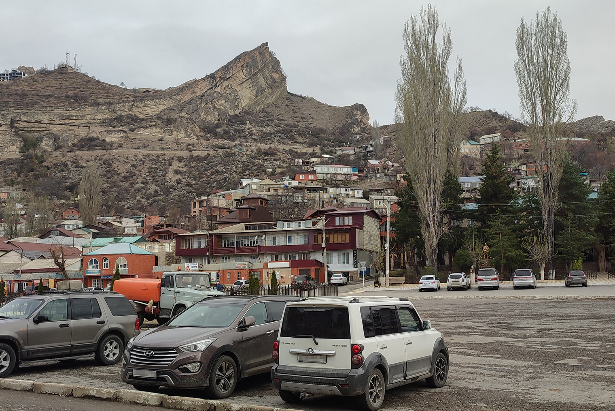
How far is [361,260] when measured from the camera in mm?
65312

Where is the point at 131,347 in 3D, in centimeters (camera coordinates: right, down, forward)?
(-305, 245, 890)

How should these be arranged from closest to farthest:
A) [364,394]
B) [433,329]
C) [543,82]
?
[364,394], [433,329], [543,82]

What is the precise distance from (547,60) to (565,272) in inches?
828

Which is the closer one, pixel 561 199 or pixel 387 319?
pixel 387 319

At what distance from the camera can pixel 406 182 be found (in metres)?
65.0

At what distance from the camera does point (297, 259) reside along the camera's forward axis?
6394cm

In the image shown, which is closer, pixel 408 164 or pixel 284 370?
pixel 284 370

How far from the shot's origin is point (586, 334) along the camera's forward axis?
51.4ft

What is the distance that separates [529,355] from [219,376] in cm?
777

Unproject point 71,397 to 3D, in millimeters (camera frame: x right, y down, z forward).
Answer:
(-3938, 3208, 8594)

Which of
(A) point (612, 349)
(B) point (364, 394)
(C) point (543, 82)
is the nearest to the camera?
(B) point (364, 394)

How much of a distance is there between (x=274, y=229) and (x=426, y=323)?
5738 centimetres

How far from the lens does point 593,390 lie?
28.8ft

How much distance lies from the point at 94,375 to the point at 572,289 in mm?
34429

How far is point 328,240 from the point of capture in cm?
6494

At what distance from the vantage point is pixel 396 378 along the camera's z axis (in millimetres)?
8172

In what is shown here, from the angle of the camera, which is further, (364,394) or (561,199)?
(561,199)

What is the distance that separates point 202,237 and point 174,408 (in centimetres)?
6197

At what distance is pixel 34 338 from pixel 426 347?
26.6 ft

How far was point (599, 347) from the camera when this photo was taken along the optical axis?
1320 cm

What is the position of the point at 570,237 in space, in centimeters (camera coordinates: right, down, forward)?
(2576, 311, 5041)

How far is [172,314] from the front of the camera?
19844 millimetres
